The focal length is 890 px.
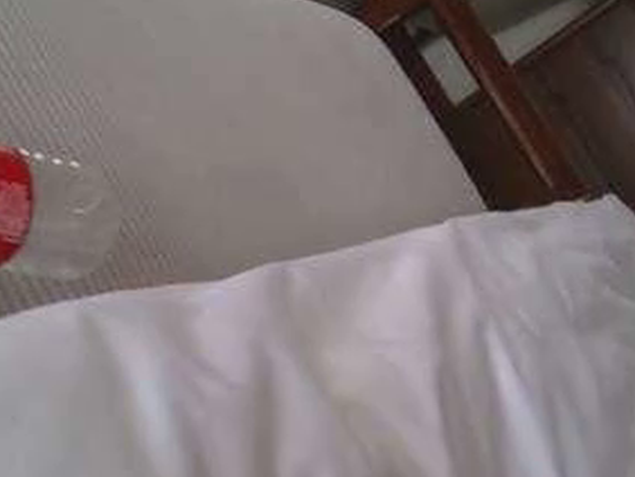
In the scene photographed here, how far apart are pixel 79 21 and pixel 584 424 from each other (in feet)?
1.615

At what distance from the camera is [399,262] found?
605mm

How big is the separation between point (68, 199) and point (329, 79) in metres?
0.749

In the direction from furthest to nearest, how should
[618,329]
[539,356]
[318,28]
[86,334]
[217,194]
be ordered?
[318,28]
[618,329]
[217,194]
[539,356]
[86,334]

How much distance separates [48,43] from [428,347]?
398 mm

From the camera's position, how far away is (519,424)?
47.9 centimetres

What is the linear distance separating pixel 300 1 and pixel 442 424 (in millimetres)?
1003

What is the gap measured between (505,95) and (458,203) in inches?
11.46

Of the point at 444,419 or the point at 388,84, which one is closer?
the point at 444,419

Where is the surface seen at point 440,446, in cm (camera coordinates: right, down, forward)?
(5.2, 8.9, 37.0)

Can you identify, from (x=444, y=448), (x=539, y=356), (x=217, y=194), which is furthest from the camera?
(x=217, y=194)

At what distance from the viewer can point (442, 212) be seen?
1.269 metres

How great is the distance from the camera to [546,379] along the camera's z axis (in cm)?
55.6

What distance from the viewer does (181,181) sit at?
2.340ft

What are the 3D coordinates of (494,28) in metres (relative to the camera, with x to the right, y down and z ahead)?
(0.611, -0.716, 3.164)

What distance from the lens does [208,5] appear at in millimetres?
981

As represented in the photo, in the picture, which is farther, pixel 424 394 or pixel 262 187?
pixel 262 187

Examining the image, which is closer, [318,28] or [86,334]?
[86,334]

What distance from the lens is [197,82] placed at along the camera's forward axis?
843 mm

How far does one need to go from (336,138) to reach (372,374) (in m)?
0.700

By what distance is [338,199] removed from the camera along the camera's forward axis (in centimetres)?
96.6

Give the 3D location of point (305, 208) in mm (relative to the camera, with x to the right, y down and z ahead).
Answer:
(-11, -28, 877)

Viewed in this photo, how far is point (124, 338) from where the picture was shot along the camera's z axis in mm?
275
